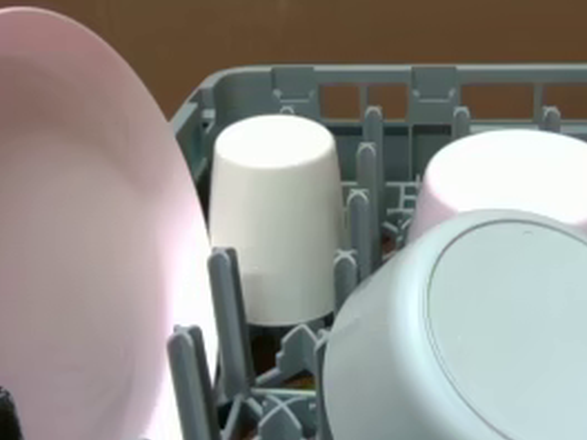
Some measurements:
1. What's the camera's distance to the surface at (488, 410)?
A) 189 millimeters
B) 378 millimeters
C) 759 millimeters
D) 94 millimeters
A
2. camera to the surface at (516, 287) distance pls
A) 217 millimeters
B) 421 millimeters
A
3. I'm checking: the surface at (67, 274) further than 500 millimeters from the camera?
A) Yes
B) No
B
4. Estimate the camera's range to the surface at (10, 1).
A) 297 millimeters
B) 1363 millimeters
C) 139 millimeters
D) 637 millimeters
D
5. Depth to the surface at (239, 385), please.
A) 1226 millimeters
B) 640 millimeters
C) 334 millimeters
C
